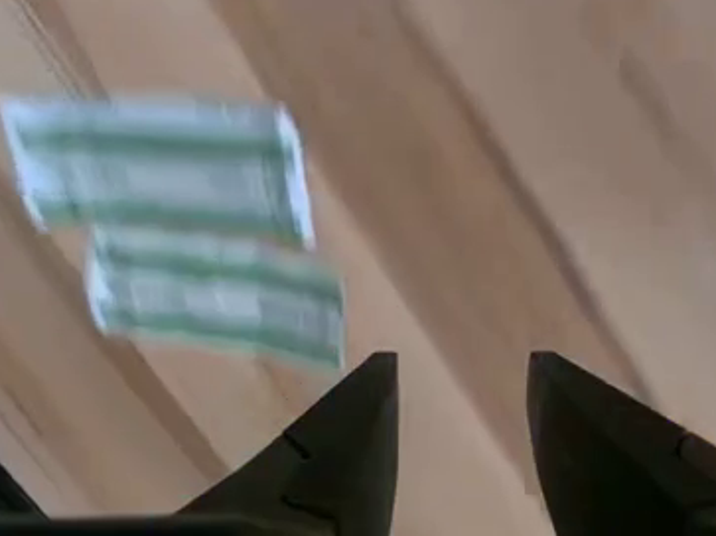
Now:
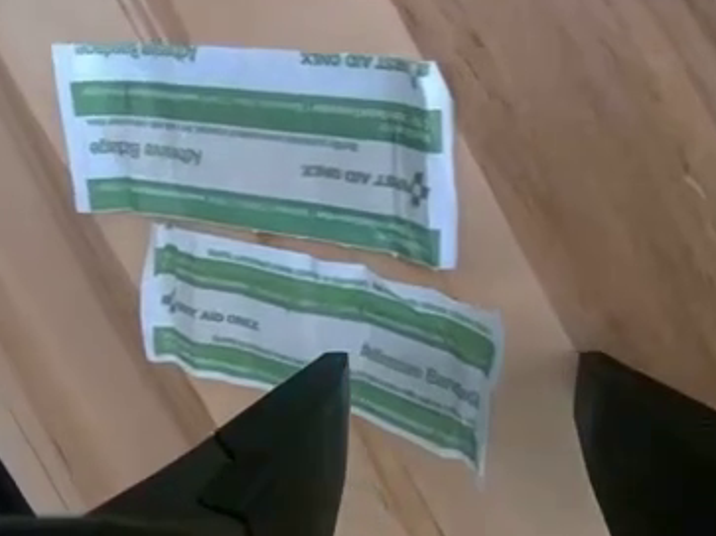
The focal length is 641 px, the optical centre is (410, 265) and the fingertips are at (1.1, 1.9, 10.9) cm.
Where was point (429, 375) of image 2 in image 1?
[304, 317]
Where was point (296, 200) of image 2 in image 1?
[201, 206]
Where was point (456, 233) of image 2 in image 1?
[313, 227]
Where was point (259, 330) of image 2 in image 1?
[182, 301]
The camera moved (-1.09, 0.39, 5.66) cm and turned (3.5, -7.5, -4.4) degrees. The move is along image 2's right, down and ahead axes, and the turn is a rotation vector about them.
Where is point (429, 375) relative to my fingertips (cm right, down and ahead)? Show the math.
Same point in image 1: (304, 317)
Lens distortion: small
Corrected for the turn = (304, 317) rotated by (-3.5, 7.5, 4.4) degrees = (383, 351)
Shift in x = 383 - 429 = -46 px
Pixels from centre = 383 - 410 = -27 px
Depth = (focal length * move right - pixels from centre * move ahead) / shift = (641 * (-1.09) - (-27) * 5.66) / (-46) = (-698.69 - (-152.82)) / (-46) = -545.87 / (-46) = 11.9 cm
Right of the camera = (x - centre x) * depth / focal length = (429 - 410) * 11.9 / 641 = 0.4 cm
Down from the camera = (y - centre y) * depth / focal length = (375 - 265) * 11.9 / 641 = 2.0 cm
Offset = (right, down, depth) - fingertips = (0.4, 2.0, 11.9) - (1.1, 1.9, 10.9) = (-0.7, 0.1, 1.0) cm
Would closing now pinch that exact spot? maybe
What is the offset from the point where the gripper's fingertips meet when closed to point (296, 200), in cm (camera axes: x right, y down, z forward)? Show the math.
Same point in image 1: (201, 206)
Lens distortion: small
Corrected for the turn = (201, 206) rotated by (-3.5, 7.5, 4.4) degrees = (295, 234)
Shift in y = 234 - 200 = 34 px
Pixels from centre = 234 - 265 = -31 px
Depth = (focal length * move down - pixels from centre * move ahead) / shift = (641 * 0.39 - (-31) * 5.66) / 34 = (249.99 - (-175.46)) / 34 = 425.45 / 34 = 12.5 cm
Right of the camera = (x - centre x) * depth / focal length = (296 - 410) * 12.5 / 641 = -2.2 cm
Down from the camera = (y - centre y) * depth / focal length = (200 - 265) * 12.5 / 641 = -1.3 cm
Offset = (right, down, depth) - fingertips = (-2.2, -1.3, 12.5) - (1.1, 1.9, 10.9) = (-3.3, -3.2, 1.6) cm
Would closing now pinch that exact spot? no
